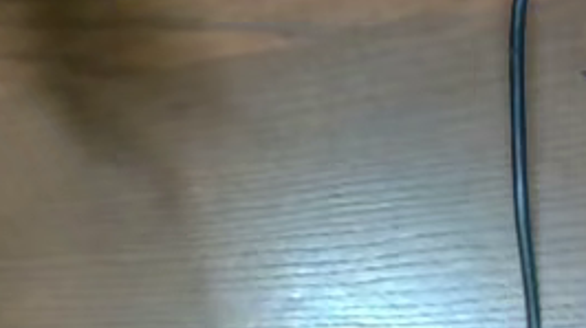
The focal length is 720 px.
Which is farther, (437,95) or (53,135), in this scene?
(53,135)

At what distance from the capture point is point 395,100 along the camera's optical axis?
0.901ft

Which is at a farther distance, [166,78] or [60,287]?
[60,287]

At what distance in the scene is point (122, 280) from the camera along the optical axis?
0.317m

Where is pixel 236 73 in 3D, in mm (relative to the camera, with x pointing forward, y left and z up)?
(288, 23, 37)

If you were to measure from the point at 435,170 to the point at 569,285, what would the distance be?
6.4 centimetres

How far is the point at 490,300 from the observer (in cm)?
28.0

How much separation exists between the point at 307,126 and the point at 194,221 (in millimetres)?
64

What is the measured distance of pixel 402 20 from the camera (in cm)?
26.9

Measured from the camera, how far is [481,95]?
0.267 meters

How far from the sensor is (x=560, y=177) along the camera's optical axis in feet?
0.871

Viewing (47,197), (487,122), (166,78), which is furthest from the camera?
(47,197)

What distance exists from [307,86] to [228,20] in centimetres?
4.2

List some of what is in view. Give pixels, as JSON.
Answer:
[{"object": "cable", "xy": [518, 117]}]

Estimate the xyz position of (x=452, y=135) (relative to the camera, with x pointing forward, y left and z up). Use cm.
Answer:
(27.2, -5.9, 1.1)

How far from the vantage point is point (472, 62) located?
26.6 cm

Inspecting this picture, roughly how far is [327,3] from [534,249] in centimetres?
12.1

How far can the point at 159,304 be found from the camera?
1.033 ft
